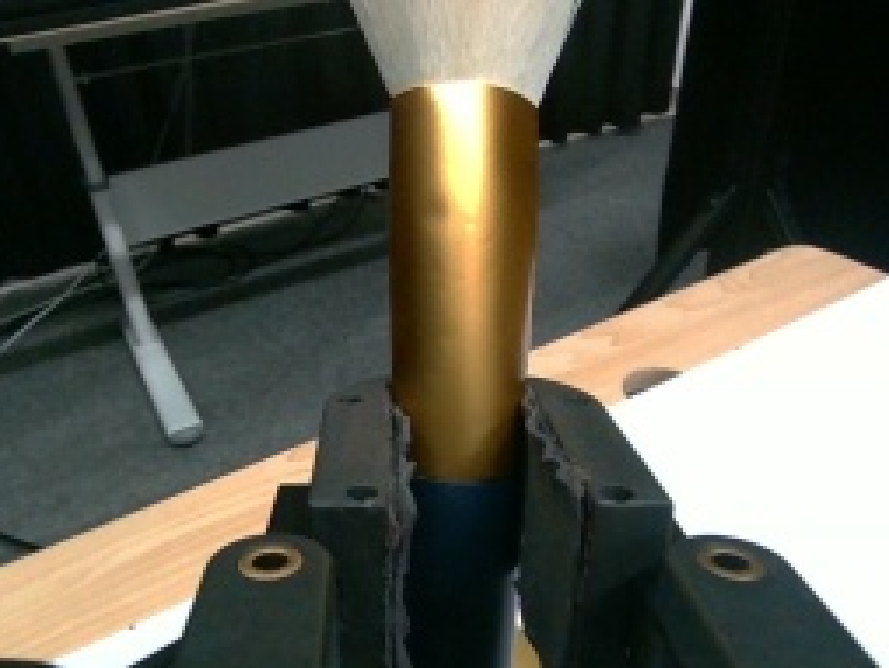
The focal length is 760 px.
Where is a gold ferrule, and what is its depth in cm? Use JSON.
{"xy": [463, 124], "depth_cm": 8.5}
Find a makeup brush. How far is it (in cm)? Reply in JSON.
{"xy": [463, 50], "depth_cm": 8.3}
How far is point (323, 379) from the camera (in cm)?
162.0
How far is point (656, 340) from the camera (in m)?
0.540
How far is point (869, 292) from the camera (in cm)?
53.2
